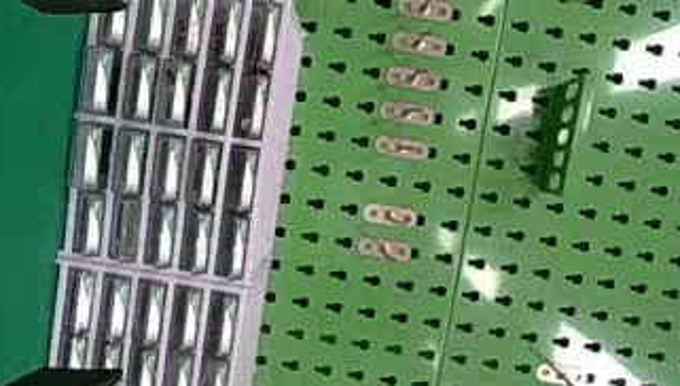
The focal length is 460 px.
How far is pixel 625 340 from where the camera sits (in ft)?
2.543

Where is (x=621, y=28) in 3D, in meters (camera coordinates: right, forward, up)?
(0.466, 0.734, 0.271)

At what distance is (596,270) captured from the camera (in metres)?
0.767

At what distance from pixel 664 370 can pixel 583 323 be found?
0.555ft

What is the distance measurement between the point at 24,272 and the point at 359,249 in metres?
0.465

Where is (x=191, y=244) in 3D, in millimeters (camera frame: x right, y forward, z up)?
(-196, 612, -69)

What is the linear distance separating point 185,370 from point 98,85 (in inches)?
14.81

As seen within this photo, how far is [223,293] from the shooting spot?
0.613 m

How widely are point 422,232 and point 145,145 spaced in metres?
0.447

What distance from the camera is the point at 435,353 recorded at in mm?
788

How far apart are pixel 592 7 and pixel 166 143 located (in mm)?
696

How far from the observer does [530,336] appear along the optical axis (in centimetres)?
79.3

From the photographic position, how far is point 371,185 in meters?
0.769

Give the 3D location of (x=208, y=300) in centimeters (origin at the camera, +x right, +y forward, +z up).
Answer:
(-17.1, 60.3, -14.0)

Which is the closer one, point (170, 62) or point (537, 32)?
point (170, 62)

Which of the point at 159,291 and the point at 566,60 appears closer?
the point at 159,291

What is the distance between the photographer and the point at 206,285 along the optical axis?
1.972ft

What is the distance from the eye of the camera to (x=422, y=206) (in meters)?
0.768

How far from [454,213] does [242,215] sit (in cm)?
36.0

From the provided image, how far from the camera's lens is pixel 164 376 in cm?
60.5

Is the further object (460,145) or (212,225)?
(460,145)
